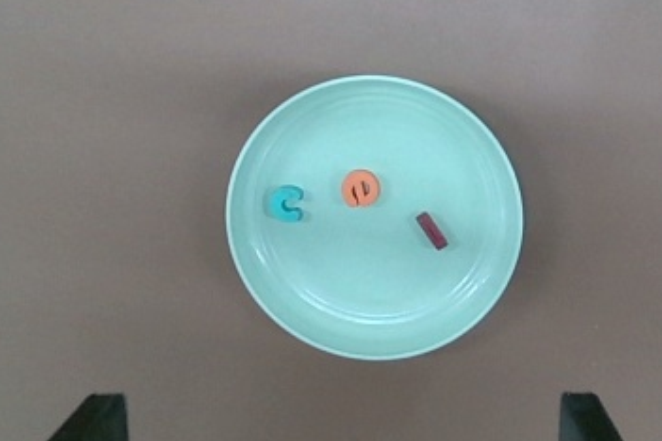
How wide is the green plate from the gripper's point of view?
~19.7 centimetres
